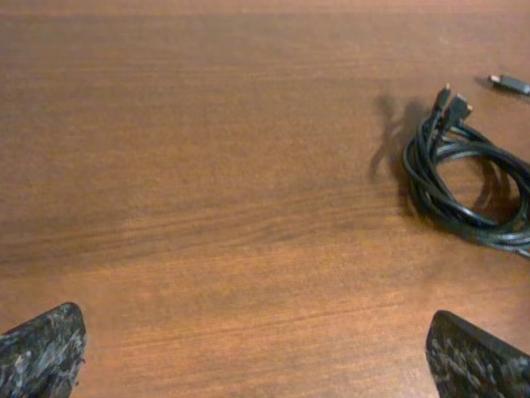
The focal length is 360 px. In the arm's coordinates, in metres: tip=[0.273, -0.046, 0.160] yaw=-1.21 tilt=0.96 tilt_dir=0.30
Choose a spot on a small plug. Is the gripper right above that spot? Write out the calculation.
Small plug: at (504, 82)
Going straight down, the gripper lands at: (238, 367)
Gap right in the image ≈ 0.276 m
Gap up in the image ≈ 0.282 m
Image right, in the arm's axes = (cos(yaw), sin(yaw)) = (cos(-1.21), sin(-1.21)) = (0.353, -0.936)
Image up, in the arm's axes = (-sin(yaw), cos(yaw)) = (0.936, 0.353)
Move = gap right * image right + gap up * image up = 0.276 * (0.353, -0.936) + 0.282 * (0.936, 0.353) = (0.361, -0.159) m
Goal = tip + move = (0.273, -0.046) + (0.361, -0.159) = (0.634, -0.205) m
Length of the move = sqrt(0.361^2 + (-0.159)^2) = 0.394 m
Lined up (within 0.02 m)? 0.394 >= 0.02, so no
